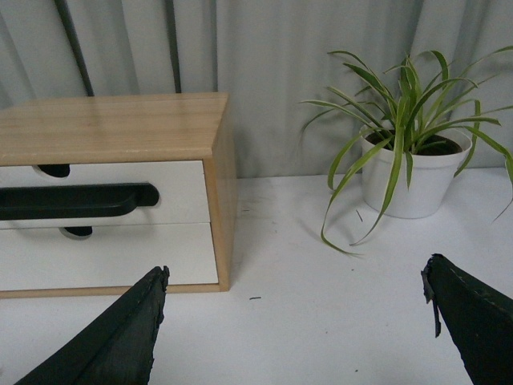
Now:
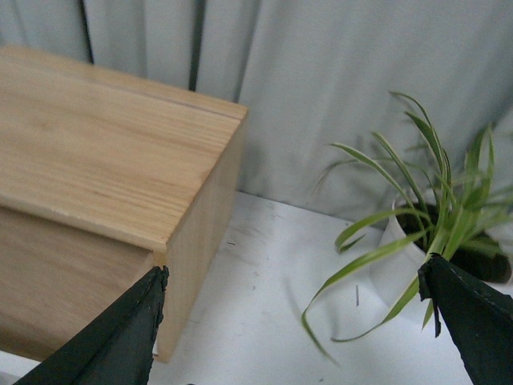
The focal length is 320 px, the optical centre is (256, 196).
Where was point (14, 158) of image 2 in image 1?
[81, 139]
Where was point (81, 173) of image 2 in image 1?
[132, 136]
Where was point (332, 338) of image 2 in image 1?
[350, 244]
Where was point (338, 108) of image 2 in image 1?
[295, 77]
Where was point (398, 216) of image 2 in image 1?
[366, 137]
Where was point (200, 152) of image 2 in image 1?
[207, 114]
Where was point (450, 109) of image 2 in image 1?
[375, 52]
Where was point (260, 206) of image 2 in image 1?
[258, 183]
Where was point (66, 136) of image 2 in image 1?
[108, 125]
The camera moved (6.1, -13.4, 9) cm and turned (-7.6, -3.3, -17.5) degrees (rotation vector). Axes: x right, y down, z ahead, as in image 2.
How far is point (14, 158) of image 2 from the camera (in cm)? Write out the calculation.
In image 1: (81, 139)
Lens distortion: small
Corrected for the turn = (81, 139) rotated by (7.6, 3.3, 17.5) degrees = (129, 48)
Parallax in x = 129 - 14 = 115 px
Pixels from centre = 129 - 256 = -127 px
Depth = (focal length * move right - pixels from centre * move ahead) / parallax = (320 * 6.1 - (-127) * 9) / 115 = (1952 - (-1143)) / 115 = 3095 / 115 = 26.9 cm
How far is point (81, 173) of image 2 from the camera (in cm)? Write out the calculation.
In image 1: (132, 136)
Lens distortion: small
Corrected for the turn = (132, 136) rotated by (7.6, 3.3, 17.5) degrees = (178, 60)
Parallax in y = 60 - 173 = -113 px
Pixels from centre = 60 - 196 = -136 px
Depth = (focal length * move down - pixels from centre * move ahead) / parallax = (320 * (-13.4) - (-136) * 9) / (-113) = (-4288 - (-1224)) / (-113) = -3064 / (-113) = 27.1 cm
